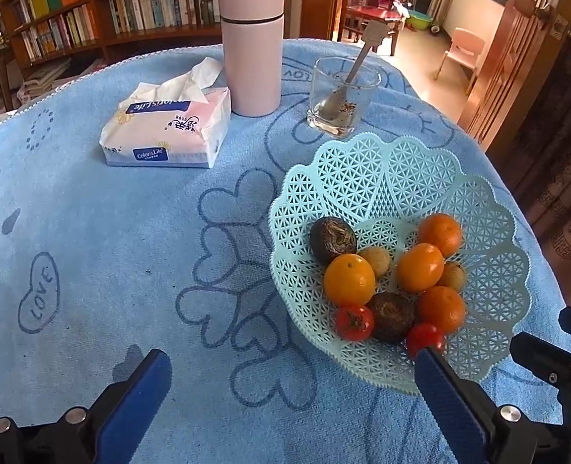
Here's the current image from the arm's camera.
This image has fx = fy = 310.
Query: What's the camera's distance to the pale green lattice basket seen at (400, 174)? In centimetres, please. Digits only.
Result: 27.1
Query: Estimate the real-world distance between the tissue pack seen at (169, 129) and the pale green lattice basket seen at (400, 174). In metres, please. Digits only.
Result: 0.221
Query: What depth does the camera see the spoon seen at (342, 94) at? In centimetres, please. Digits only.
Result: 28.6
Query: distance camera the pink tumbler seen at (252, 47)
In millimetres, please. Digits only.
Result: 270
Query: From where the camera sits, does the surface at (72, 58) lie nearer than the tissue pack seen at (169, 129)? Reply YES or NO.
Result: NO
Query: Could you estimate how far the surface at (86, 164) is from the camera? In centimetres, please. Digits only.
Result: 29.9
